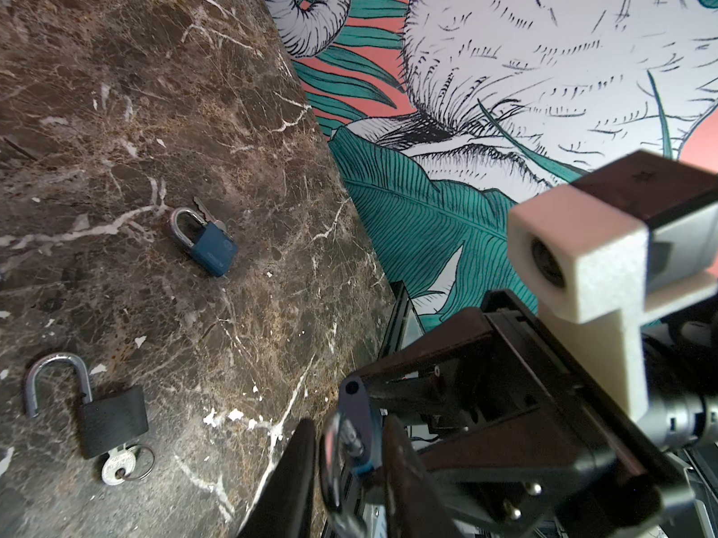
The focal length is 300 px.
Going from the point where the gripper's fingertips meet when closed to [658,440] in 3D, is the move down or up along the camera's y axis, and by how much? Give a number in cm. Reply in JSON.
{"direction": "down", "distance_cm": 2.3}

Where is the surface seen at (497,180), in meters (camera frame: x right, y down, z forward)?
(0.267, -0.162, 0.595)

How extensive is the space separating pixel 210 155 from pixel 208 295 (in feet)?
0.468

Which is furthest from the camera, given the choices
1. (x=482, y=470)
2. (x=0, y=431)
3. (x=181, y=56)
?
(x=181, y=56)

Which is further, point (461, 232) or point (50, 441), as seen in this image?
point (461, 232)

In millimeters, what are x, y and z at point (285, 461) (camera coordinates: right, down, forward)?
(-18, 44, 75)

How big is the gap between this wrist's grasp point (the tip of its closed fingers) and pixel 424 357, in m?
0.067

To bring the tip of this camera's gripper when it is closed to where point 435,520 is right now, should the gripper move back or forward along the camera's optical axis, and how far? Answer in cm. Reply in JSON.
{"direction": "back", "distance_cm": 3.5}

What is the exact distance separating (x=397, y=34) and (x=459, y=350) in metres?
0.583

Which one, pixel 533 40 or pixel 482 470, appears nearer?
pixel 482 470

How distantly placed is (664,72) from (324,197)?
0.546 m

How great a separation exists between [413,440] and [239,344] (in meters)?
0.222

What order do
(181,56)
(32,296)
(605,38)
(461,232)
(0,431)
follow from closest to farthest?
(0,431)
(32,296)
(181,56)
(605,38)
(461,232)

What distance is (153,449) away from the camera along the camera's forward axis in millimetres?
199

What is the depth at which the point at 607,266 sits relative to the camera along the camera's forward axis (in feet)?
0.279

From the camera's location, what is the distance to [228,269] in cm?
29.1

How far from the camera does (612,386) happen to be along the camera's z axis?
0.121 metres

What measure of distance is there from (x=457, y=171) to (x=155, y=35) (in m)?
0.513

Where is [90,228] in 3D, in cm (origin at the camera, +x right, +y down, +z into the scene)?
(-18.3, -2.6, 19.6)

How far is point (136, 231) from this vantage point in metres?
0.223

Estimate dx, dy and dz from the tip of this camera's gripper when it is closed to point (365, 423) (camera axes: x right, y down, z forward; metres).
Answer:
(0.008, 0.013, 0.035)

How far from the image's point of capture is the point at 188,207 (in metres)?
0.257

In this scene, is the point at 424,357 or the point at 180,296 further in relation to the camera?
the point at 180,296

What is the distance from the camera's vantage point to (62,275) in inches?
6.98

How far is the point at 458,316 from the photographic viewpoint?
6.36 inches

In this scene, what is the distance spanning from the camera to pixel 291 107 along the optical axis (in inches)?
19.22

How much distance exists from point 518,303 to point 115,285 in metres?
0.257
